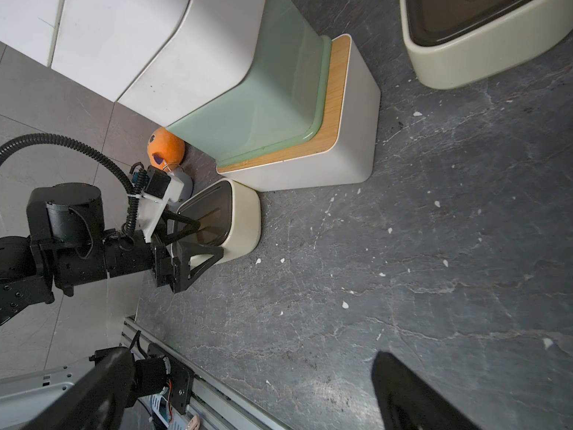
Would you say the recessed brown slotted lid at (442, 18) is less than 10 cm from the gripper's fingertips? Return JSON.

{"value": false}

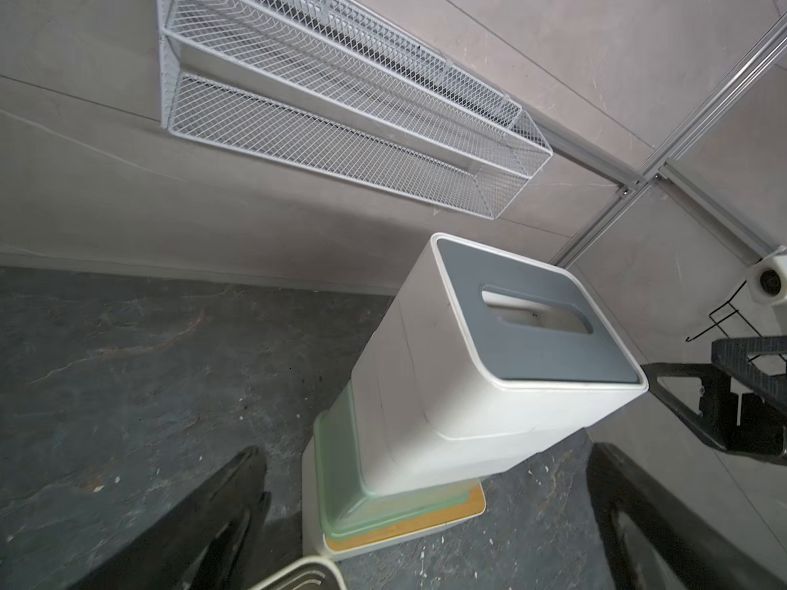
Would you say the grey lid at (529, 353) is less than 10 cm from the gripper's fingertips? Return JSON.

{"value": false}

